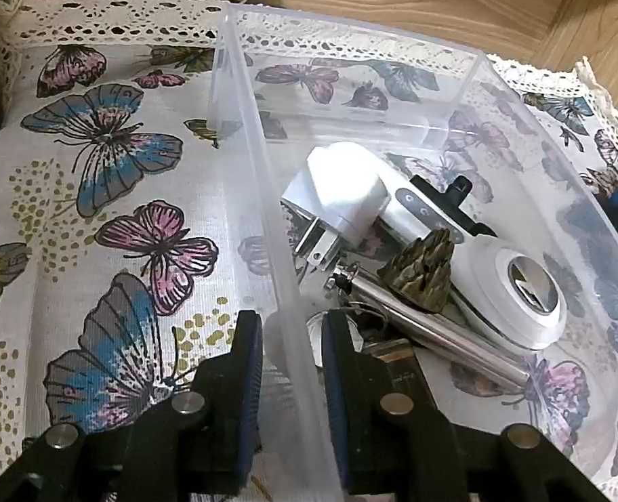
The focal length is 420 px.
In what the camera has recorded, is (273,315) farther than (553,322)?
No

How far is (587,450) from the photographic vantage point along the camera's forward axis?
0.161m

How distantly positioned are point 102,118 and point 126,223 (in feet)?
0.243

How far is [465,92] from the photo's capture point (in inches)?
9.29

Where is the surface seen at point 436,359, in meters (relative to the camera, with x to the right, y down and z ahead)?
(0.057, 0.049, 0.176)

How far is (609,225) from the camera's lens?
6.01 inches

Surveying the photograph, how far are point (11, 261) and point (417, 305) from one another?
17.5cm

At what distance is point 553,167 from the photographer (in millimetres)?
180

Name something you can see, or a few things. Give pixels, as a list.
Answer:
- bin (294,297)

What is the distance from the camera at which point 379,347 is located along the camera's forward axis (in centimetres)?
15.9

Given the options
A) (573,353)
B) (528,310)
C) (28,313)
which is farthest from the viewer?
(573,353)

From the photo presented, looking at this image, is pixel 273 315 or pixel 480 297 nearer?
pixel 273 315

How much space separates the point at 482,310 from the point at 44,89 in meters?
0.276

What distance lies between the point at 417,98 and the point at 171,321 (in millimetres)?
191

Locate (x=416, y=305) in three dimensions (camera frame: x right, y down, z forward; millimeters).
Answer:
(45, 23, 169)

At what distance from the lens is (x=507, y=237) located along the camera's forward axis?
0.758 ft

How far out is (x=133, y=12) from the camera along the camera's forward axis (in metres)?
0.214

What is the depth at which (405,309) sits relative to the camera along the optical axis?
6.54 inches
